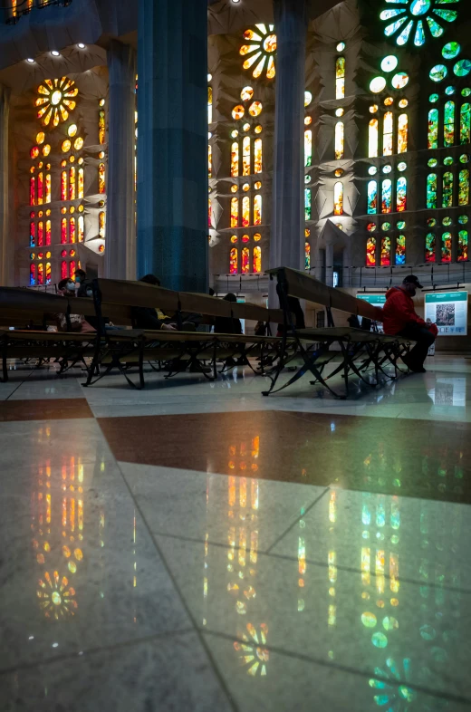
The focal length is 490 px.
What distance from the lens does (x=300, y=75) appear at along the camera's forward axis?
16.7 metres

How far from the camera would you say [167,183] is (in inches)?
321

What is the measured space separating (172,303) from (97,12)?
19.0 m

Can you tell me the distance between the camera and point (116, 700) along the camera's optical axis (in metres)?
0.51

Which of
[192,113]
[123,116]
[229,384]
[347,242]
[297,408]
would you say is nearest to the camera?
[297,408]

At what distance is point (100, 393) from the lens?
3.66 metres

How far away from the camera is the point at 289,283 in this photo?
3395mm

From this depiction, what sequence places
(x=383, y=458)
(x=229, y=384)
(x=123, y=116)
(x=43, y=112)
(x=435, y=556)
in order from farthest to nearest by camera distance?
(x=43, y=112) → (x=123, y=116) → (x=229, y=384) → (x=383, y=458) → (x=435, y=556)

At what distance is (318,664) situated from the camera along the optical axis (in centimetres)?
56

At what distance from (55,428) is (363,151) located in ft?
92.3

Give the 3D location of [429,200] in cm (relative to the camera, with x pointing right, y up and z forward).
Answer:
(1012, 809, 2578)

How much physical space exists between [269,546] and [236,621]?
0.24 m

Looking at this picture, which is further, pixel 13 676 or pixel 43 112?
pixel 43 112

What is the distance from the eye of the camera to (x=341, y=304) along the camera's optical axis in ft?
14.8

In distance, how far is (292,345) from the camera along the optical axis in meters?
6.30

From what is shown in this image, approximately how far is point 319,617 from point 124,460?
3.17 feet

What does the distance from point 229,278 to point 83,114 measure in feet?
48.1

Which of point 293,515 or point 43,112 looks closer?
point 293,515

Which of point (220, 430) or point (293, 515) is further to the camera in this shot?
point (220, 430)

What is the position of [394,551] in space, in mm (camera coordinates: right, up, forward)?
(277, -340, 862)

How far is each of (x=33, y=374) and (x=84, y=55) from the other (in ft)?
73.2

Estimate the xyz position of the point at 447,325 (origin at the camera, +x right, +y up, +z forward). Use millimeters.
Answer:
(7583, 1083, 17672)

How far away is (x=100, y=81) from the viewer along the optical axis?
29.5m
